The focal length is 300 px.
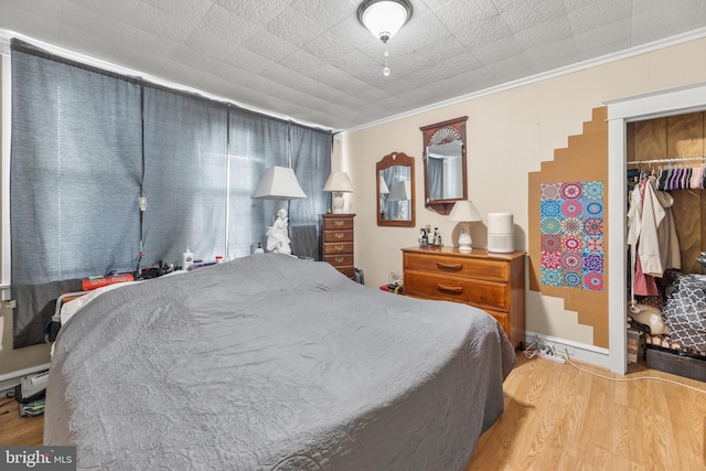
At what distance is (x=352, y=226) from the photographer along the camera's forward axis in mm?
3771

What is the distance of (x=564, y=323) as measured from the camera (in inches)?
103

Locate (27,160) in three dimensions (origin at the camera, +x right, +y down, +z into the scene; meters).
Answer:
(-2.17, -0.50, 2.02)

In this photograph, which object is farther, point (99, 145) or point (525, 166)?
point (525, 166)

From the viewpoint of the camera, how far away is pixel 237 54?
2242mm

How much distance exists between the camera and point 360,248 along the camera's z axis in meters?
4.14

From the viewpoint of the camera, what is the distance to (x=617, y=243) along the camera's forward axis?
2.31 m

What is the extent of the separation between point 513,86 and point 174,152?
3.09 metres

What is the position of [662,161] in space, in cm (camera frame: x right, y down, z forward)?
(248, -59, 243)

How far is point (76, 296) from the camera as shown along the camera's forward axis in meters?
2.01

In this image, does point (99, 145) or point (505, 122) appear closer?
point (99, 145)

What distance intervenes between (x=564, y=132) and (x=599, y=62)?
54cm

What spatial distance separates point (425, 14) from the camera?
5.97 feet

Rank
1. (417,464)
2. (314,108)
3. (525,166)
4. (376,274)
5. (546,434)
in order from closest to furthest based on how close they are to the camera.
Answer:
(417,464) < (546,434) < (525,166) < (314,108) < (376,274)

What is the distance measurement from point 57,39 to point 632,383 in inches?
183

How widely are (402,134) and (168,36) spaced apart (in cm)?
240

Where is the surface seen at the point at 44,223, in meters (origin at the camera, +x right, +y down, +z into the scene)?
(-2.11, -0.08, 2.07)

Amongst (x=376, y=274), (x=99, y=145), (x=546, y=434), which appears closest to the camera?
(x=546, y=434)

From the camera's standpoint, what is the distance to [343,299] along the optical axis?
6.38 feet

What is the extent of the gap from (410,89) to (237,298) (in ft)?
7.91

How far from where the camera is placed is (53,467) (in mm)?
823

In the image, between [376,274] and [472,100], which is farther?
[376,274]

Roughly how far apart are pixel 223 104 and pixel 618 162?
341 centimetres
